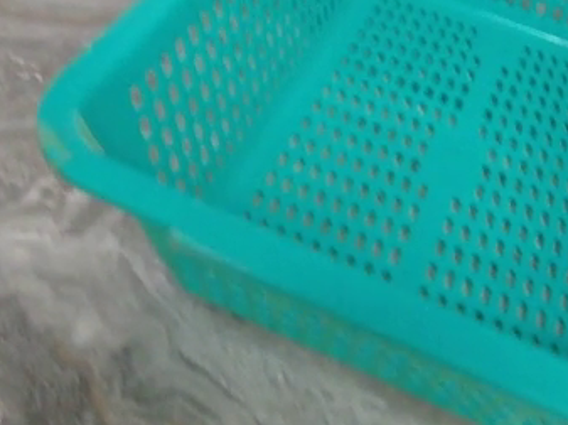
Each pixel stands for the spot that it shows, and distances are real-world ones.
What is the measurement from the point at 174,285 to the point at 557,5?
301 millimetres

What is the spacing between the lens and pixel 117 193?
189mm

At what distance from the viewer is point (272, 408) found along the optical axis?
0.26 m

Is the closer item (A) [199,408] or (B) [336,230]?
(A) [199,408]

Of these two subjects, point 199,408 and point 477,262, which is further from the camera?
point 477,262

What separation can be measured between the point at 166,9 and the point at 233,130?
0.08m

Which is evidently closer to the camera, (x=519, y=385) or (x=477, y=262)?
(x=519, y=385)

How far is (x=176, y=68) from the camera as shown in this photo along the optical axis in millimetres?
258

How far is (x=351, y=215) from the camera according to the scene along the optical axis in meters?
0.33

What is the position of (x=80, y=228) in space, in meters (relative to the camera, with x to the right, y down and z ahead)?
(-0.093, 0.007, 0.303)

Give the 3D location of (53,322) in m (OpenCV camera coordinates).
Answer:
(-0.096, 0.046, 0.273)

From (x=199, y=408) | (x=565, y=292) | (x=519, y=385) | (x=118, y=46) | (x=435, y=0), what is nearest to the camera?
(x=519, y=385)

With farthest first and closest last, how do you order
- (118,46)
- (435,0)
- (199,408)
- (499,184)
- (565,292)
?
1. (435,0)
2. (499,184)
3. (565,292)
4. (199,408)
5. (118,46)

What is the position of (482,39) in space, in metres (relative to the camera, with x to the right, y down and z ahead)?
(0.127, -0.110, 0.422)

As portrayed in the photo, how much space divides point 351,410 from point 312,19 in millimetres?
215

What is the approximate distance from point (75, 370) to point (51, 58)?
191 mm

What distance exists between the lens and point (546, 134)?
374mm

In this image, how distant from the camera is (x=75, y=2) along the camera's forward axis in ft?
1.33

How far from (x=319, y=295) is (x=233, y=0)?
0.16 meters

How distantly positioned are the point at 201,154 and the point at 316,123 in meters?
0.09

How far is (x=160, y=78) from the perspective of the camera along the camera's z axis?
250 millimetres

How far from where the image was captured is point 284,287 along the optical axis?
17.8 centimetres

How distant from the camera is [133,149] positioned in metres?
0.24
